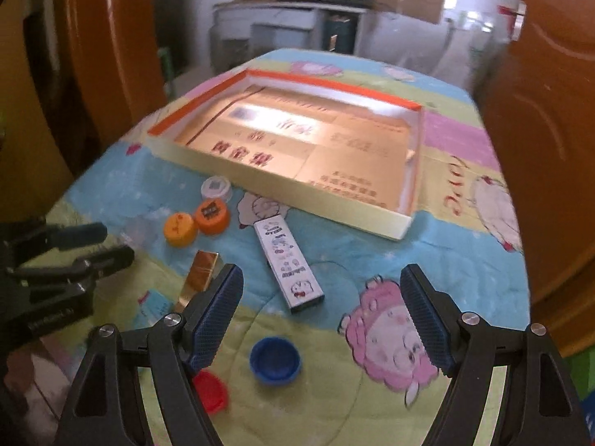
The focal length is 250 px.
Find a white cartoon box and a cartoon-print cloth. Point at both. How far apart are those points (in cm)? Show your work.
White cartoon box: at (289, 264), depth ≈ 17.4 cm
Cartoon-print cloth: at (451, 255), depth ≈ 19.9 cm
Offset in the image plane ≈ 13.7 cm
Depth offset = 19.9 − 17.4 = 2.5 cm
Straight-line distance = √(offset in the image plane² + depth offset²) = √(13.7² + 2.5²) = 13.9 cm
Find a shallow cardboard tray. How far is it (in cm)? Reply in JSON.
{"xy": [287, 186], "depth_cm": 20.6}
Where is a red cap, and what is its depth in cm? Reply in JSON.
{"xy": [210, 391], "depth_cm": 11.1}
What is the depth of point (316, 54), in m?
0.591
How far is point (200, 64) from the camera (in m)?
2.387
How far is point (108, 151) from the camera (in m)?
0.260
